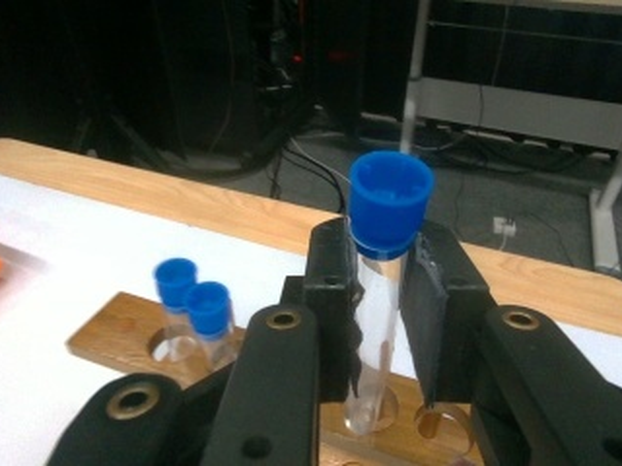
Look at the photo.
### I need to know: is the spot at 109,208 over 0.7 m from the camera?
no

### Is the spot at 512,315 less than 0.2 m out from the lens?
yes

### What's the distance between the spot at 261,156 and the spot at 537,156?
1.24 m

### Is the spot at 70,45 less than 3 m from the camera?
yes

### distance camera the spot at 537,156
1.86 m

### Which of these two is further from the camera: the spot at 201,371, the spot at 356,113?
the spot at 356,113

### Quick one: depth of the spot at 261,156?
1.79 m

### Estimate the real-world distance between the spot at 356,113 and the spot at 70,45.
0.97 m

